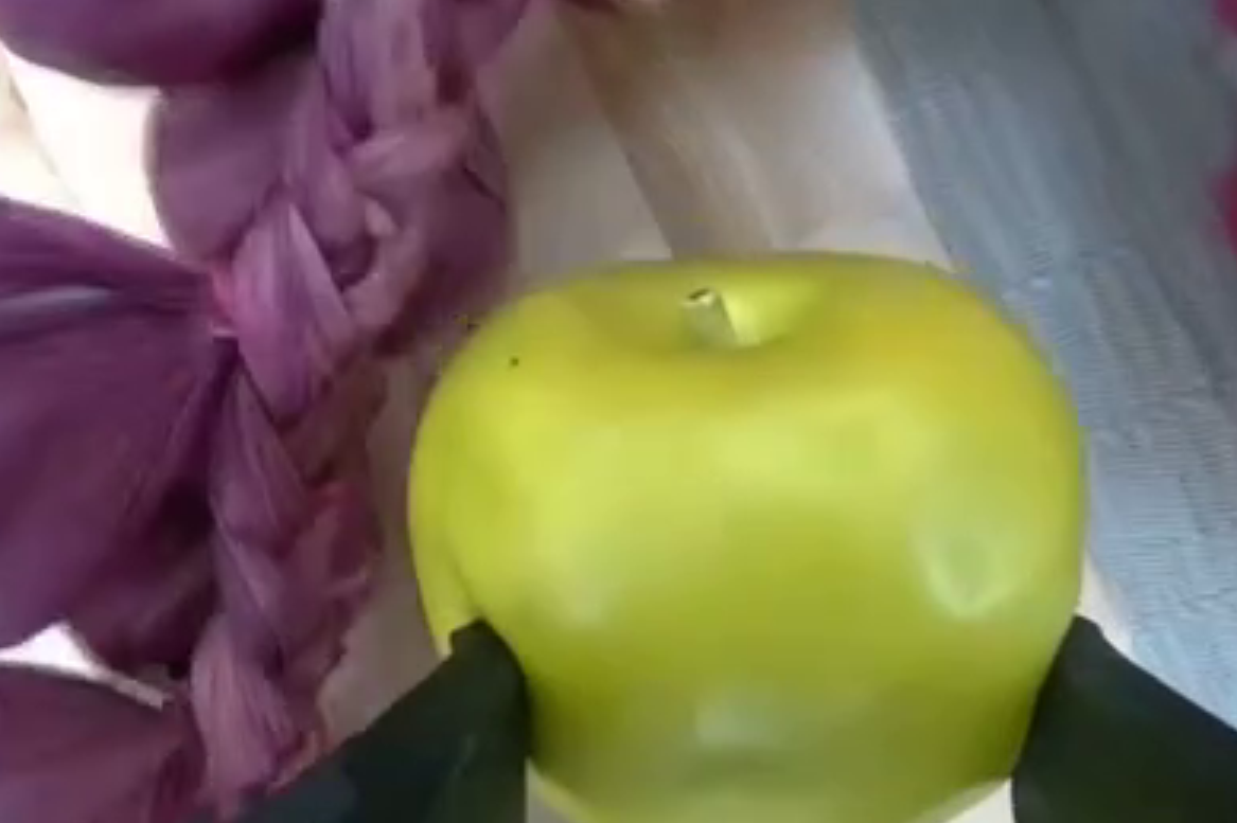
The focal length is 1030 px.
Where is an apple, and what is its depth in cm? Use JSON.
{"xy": [752, 494], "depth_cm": 8.8}
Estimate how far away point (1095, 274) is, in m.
0.150
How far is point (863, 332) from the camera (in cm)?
9.6
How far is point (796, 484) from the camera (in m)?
0.088
